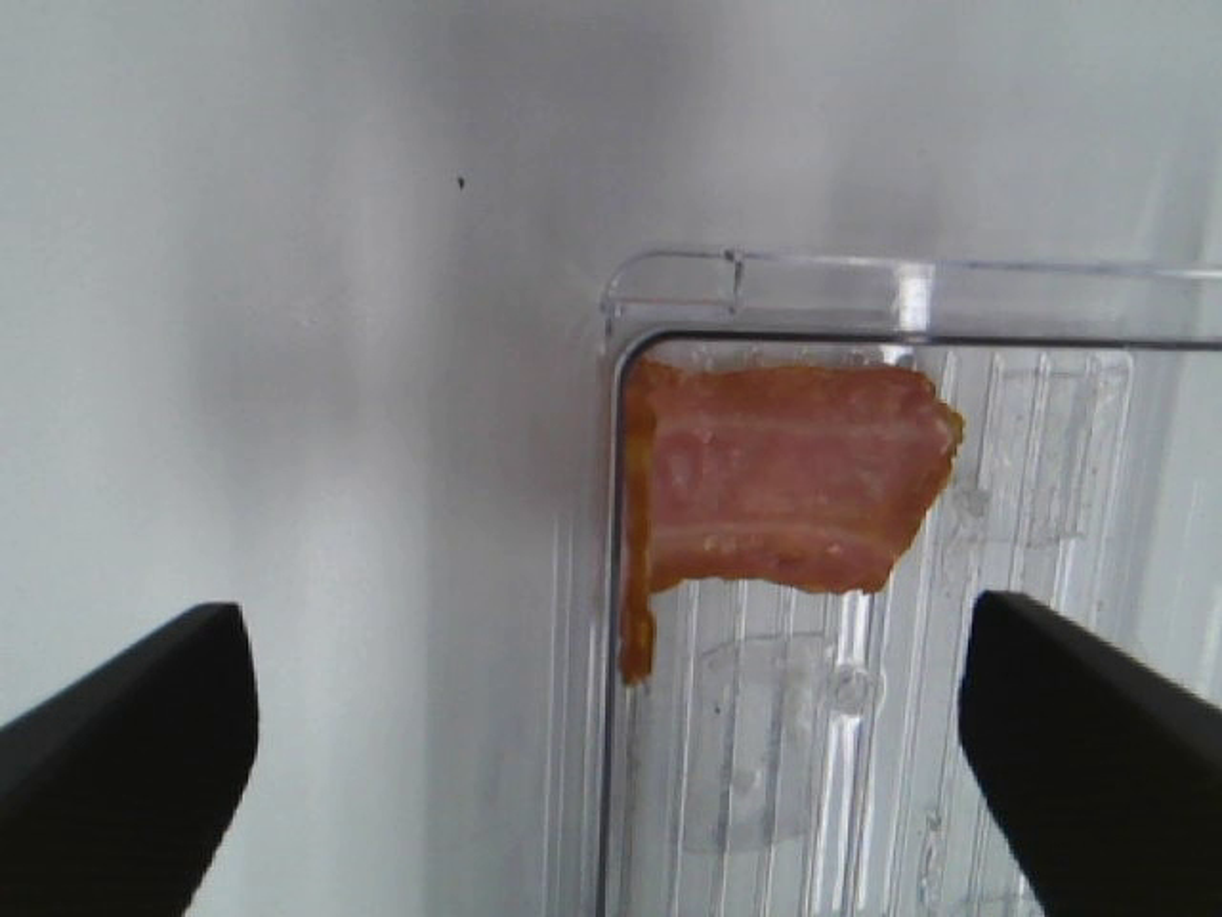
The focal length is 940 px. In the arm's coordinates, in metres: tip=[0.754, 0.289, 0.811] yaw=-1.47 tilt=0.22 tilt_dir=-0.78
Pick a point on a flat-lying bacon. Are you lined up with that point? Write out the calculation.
Flat-lying bacon: pixel (791, 476)
Where the gripper would land: (536, 486)
Gap right in the image: about 0.053 m
Gap up in the image: about 0.002 m
Image right, in the arm's axes = (cos(yaw), sin(yaw)) = (cos(-1.47), sin(-1.47)) = (0.101, -0.995)
Image up, in the arm's axes = (-sin(yaw), cos(yaw)) = (0.995, 0.101)
Move = gap right * image right + gap up * image up = 0.053 * (0.101, -0.995) + 0.002 * (0.995, 0.101) = (0.007, -0.053) m
New position = tip + move = (0.754, 0.289) + (0.007, -0.053) = (0.761, 0.236) m
Length of the move = sqrt(0.007^2 + (-0.053)^2) = 0.053 m
Lined up (within 0.02 m)? 0.053 >= 0.02, so no
